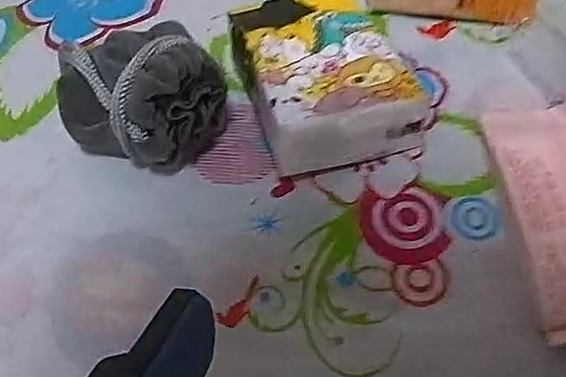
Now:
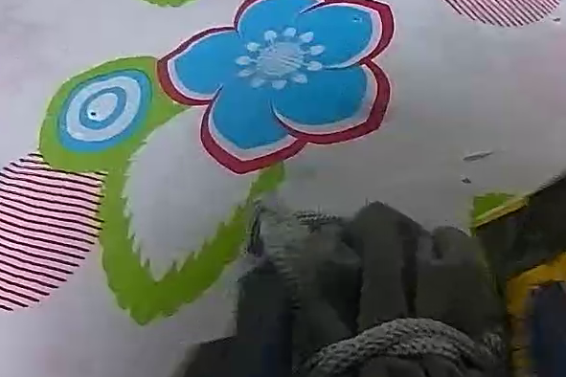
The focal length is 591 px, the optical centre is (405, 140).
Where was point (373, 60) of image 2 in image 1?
out of view
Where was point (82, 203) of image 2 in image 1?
out of view
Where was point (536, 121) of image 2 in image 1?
out of view
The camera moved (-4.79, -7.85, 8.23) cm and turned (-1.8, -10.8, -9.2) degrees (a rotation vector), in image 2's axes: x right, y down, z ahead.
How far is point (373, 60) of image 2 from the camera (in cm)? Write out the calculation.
Match in image 1: out of view, so can't triangulate
Depth by eye ≈ 21.0 cm
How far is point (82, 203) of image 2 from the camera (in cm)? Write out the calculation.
Match in image 1: out of view, so can't triangulate
Depth by eye ≈ 16.7 cm
